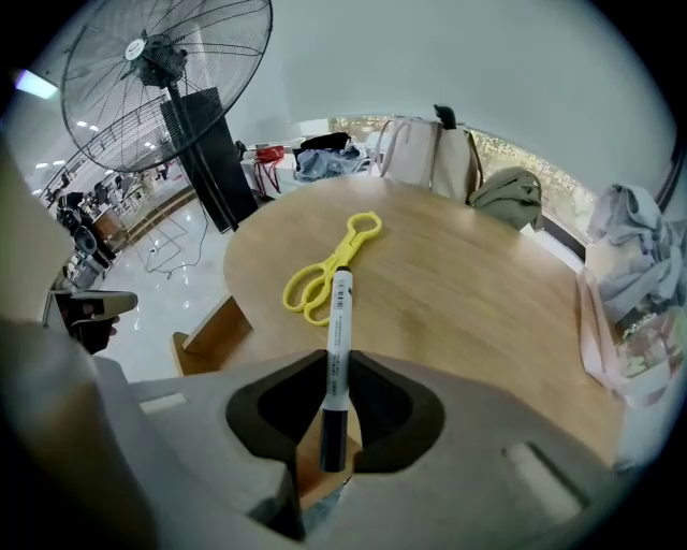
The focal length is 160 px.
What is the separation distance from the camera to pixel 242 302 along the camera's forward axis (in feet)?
0.690

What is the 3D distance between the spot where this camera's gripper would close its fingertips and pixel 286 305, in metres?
0.106

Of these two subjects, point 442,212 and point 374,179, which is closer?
point 442,212

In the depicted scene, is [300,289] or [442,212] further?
[442,212]

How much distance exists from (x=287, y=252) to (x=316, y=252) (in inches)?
2.03

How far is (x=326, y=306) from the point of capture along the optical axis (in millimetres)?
194

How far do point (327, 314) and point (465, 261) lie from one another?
0.744 ft

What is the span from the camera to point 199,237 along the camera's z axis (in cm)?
116.5

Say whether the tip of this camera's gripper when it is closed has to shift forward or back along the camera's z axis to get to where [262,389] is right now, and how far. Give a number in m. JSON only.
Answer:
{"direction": "back", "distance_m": 0.051}

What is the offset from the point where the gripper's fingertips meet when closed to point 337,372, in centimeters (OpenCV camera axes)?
(0.5, 1.6, -0.6)

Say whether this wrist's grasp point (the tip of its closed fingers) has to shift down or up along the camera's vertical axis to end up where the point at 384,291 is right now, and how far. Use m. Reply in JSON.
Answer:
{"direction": "up", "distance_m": 0.028}

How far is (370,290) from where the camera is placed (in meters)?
0.204

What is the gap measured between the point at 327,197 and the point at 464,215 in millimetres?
328

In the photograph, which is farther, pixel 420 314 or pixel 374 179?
pixel 374 179

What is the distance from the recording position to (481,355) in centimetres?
13.5

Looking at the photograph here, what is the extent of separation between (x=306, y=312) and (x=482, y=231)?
1.203 feet

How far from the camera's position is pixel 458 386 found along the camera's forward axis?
5.3cm

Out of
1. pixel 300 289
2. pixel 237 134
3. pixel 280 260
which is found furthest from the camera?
pixel 237 134

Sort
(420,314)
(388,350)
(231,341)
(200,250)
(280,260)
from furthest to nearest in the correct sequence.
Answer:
(200,250)
(231,341)
(280,260)
(420,314)
(388,350)

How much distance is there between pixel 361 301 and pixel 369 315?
0.069 feet

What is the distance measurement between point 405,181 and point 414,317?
0.425 m

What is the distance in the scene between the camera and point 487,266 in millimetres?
208

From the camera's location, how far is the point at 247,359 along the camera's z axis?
26.4cm

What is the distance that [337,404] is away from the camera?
0.092m

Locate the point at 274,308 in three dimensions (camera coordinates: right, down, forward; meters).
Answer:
(-0.086, 0.049, 0.200)

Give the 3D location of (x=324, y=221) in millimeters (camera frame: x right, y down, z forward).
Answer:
(-31, -99, 312)

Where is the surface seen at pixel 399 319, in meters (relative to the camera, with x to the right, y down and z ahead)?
(0.069, 0.055, 0.176)
